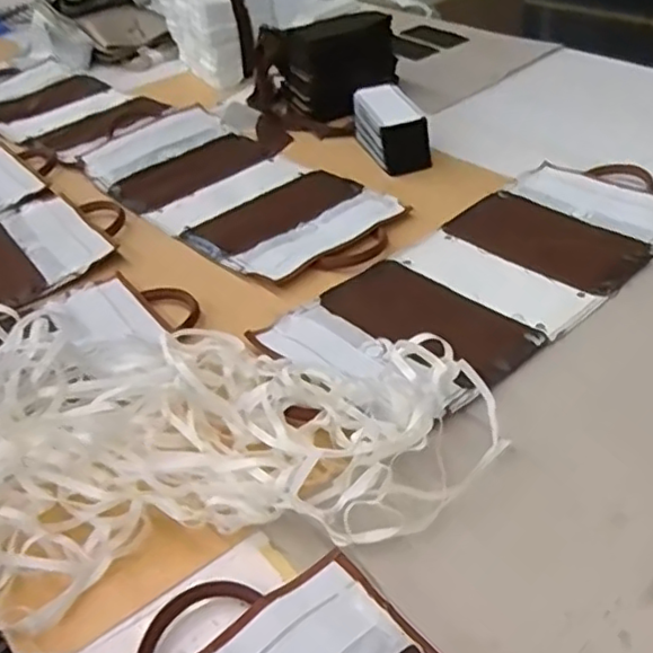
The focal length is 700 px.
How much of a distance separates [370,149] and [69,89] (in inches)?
27.95

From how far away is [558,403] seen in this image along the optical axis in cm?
63.0

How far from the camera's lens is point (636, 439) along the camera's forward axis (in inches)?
22.99

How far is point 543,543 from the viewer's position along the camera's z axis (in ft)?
1.70

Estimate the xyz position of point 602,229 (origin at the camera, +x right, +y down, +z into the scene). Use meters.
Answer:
(0.353, -0.122, 0.868)

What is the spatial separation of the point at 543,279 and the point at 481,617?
44.3 cm

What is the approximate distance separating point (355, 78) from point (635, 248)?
0.61 metres

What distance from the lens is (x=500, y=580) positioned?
19.65 inches

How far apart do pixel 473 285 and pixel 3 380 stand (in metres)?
0.50

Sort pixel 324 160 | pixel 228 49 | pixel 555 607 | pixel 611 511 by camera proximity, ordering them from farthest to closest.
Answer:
pixel 228 49
pixel 324 160
pixel 611 511
pixel 555 607

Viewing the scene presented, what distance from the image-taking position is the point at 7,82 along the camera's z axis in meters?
1.58

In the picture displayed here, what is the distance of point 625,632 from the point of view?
45.5 cm

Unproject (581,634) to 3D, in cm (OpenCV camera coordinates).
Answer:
(17.8, 21.4, 45.7)

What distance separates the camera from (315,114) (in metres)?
1.26

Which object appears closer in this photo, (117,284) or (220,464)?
(220,464)

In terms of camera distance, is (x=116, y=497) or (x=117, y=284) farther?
(x=117, y=284)

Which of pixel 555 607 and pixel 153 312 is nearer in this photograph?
pixel 555 607

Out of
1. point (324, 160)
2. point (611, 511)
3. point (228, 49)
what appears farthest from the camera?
point (228, 49)

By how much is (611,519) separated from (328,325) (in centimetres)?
36.8

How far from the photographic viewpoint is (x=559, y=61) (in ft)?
4.20

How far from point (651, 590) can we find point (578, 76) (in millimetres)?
989

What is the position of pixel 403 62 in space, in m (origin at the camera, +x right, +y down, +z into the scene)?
(0.150, -0.486, 1.341)

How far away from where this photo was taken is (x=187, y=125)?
122.2cm
